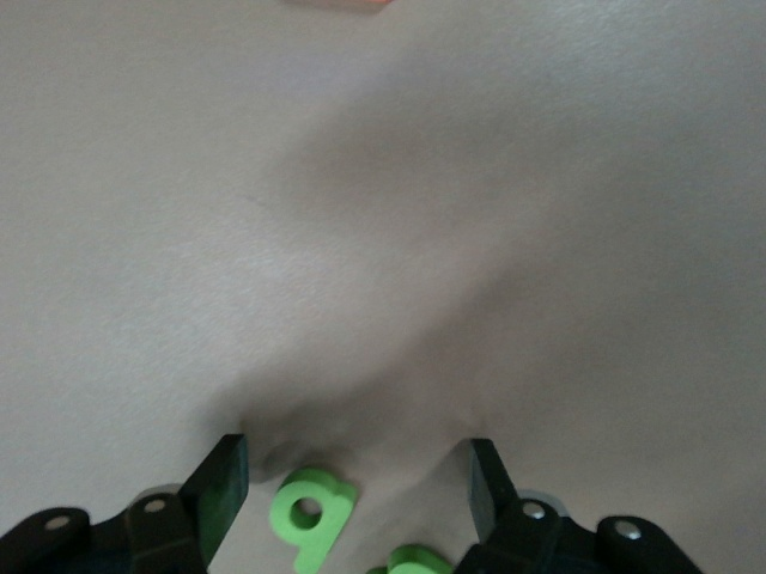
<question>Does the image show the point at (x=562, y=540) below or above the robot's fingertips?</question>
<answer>below</answer>
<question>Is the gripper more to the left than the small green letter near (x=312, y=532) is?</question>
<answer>no</answer>
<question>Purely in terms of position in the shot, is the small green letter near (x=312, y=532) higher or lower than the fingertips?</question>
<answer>lower</answer>
